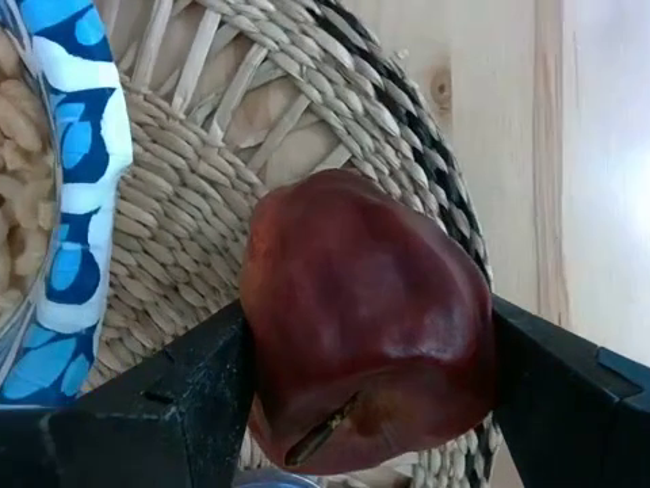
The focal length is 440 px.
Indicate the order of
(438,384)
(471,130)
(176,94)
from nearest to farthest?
(438,384) → (176,94) → (471,130)

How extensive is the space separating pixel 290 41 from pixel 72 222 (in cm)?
8.6

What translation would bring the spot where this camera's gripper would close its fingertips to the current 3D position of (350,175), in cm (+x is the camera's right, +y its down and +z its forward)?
(-0.7, -3.5, 0.1)

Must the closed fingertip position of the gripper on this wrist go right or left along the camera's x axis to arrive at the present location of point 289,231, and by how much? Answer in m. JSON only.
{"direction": "left", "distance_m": 0.020}

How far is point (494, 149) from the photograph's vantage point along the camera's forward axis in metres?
0.160

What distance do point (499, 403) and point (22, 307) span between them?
121mm

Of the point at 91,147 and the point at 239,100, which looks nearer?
the point at 91,147

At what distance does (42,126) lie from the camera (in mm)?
115

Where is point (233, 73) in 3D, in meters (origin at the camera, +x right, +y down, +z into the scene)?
(-0.029, -0.054, 0.139)

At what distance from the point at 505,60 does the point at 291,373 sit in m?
0.139

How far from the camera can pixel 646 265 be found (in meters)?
0.174

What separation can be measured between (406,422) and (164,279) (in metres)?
0.090

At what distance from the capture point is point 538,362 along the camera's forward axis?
0.261 ft

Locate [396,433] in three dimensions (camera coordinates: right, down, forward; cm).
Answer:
(1.5, 3.9, 8.9)

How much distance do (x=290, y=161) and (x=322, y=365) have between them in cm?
8.4

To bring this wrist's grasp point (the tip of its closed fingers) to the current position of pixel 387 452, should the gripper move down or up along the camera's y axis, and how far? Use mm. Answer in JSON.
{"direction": "down", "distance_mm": 26}

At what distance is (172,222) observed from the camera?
13.9 cm

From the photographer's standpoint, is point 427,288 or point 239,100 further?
point 239,100

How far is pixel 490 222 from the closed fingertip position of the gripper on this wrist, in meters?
0.077

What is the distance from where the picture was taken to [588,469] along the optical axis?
68mm

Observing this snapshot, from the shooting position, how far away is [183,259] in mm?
141

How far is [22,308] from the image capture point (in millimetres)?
117

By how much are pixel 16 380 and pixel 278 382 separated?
59mm

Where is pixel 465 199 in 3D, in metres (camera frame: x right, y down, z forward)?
(0.049, -0.015, 0.151)

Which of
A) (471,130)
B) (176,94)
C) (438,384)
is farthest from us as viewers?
(471,130)

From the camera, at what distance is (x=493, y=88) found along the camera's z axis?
157 millimetres

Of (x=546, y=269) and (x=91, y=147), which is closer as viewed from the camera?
(x=91, y=147)
